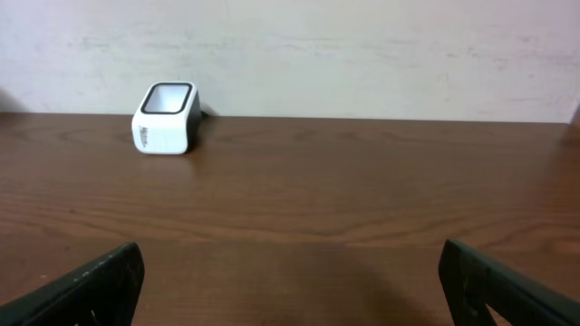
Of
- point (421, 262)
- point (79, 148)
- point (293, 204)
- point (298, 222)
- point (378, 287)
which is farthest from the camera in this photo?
point (79, 148)

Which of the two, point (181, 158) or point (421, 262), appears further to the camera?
point (181, 158)

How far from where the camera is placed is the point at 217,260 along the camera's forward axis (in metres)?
0.30

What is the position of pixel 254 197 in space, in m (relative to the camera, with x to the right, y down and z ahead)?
(-0.043, 0.047, 0.381)

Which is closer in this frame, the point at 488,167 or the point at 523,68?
the point at 488,167

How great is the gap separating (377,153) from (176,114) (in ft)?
1.06

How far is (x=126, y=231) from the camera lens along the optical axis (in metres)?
0.33

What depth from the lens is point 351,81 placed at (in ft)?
1.84

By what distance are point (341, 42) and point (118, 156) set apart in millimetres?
427

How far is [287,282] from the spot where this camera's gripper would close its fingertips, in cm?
19.6

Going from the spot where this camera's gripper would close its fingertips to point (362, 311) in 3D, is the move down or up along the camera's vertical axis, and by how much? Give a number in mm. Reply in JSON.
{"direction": "down", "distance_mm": 93}

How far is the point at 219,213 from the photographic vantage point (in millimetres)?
357

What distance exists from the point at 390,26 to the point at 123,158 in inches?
19.62

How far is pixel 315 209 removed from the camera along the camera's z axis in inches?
14.27

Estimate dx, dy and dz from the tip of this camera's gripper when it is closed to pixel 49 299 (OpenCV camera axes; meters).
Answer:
(-0.051, -0.005, -0.032)

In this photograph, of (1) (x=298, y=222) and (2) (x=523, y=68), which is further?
(2) (x=523, y=68)

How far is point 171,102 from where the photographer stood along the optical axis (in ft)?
1.58

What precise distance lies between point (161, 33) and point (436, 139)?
533 millimetres

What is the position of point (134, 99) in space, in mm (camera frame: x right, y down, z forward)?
(-315, -130, 604)

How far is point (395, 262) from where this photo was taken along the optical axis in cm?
29.5

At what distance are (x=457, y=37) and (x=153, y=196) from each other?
21.94 inches

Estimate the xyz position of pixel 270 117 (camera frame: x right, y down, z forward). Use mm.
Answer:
(-34, -92, 605)

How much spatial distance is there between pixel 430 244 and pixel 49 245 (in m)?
0.41

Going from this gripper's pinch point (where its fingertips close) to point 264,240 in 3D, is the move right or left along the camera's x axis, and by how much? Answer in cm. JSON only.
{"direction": "left", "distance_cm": 2.5}

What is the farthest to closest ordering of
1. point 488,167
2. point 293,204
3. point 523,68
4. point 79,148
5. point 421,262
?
point 523,68
point 79,148
point 488,167
point 293,204
point 421,262

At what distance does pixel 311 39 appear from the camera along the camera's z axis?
52.7 centimetres

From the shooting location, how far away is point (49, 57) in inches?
22.39
